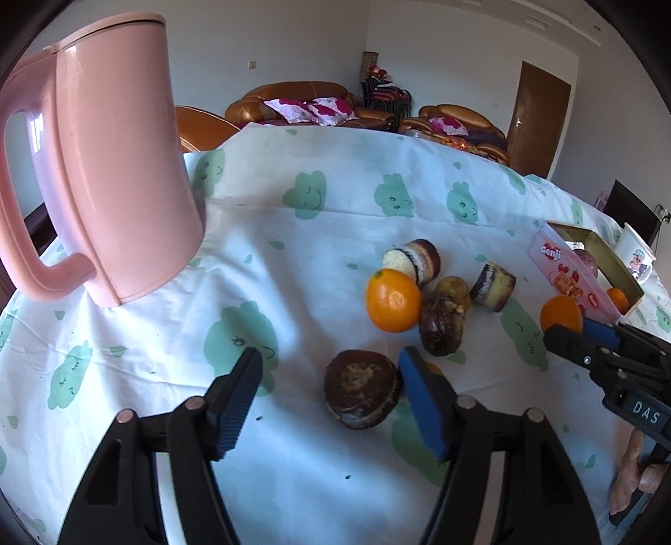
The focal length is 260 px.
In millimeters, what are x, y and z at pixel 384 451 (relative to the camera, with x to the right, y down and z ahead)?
(27, 80, 103)

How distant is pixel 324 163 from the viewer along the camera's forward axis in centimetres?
25.6

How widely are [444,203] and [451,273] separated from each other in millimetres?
119

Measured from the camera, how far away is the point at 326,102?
2.336 metres

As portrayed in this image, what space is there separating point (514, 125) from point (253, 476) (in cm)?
473.0

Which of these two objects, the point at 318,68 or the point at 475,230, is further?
the point at 318,68

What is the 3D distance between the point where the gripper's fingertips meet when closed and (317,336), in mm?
20

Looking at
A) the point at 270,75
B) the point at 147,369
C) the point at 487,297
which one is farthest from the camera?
the point at 270,75

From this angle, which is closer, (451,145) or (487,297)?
(487,297)

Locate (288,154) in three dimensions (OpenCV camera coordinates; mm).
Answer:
(-43, -145, 251)

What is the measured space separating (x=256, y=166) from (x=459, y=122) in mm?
3776

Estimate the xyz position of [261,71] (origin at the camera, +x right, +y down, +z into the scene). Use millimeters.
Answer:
(-700, -2266, 1921)

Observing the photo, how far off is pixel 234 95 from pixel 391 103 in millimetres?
2354

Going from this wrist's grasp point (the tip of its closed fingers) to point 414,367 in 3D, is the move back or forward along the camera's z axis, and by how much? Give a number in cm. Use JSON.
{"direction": "back", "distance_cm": 3.5}

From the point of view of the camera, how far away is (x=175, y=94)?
1.402m

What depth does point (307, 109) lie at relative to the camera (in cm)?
199.6

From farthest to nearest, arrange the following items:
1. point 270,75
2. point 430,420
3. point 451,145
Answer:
point 270,75
point 451,145
point 430,420

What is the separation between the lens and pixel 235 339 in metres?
0.140

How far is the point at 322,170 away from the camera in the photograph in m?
0.255

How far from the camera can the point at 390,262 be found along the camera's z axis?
17.6cm

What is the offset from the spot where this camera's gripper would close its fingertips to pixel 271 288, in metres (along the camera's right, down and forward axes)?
(-0.036, -0.034, 0.035)

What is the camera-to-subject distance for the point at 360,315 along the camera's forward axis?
16.4cm

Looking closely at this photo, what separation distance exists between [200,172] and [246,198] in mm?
67

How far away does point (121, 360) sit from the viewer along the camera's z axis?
0.407 ft

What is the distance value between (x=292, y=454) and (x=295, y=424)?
1.5 centimetres

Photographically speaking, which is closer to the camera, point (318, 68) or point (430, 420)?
point (430, 420)

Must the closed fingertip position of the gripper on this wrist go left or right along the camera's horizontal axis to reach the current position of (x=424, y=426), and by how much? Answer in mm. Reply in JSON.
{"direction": "right", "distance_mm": 34}
